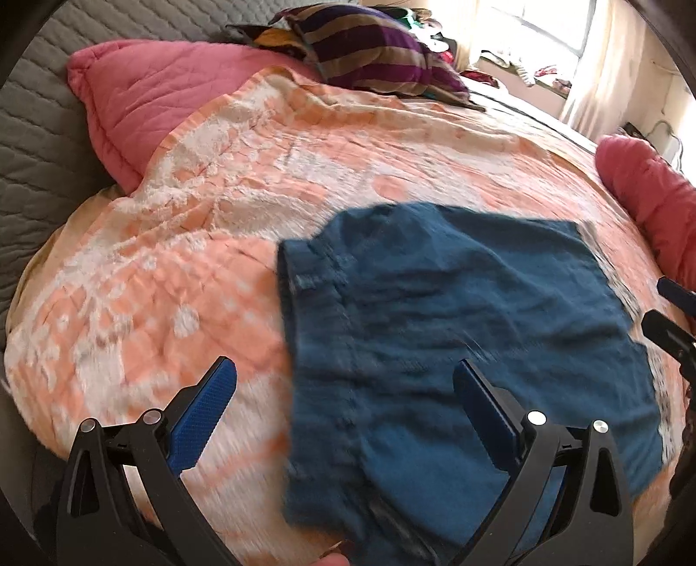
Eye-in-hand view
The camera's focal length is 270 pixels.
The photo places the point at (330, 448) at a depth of 12.2 centimetres.
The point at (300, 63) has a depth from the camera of 43.5 centimetres.
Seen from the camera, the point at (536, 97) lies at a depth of 163.7 centimetres.
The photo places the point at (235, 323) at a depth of 18.2 centimetres.
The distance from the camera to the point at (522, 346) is 17.9 centimetres.
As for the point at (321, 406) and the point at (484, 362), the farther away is the point at (484, 362).
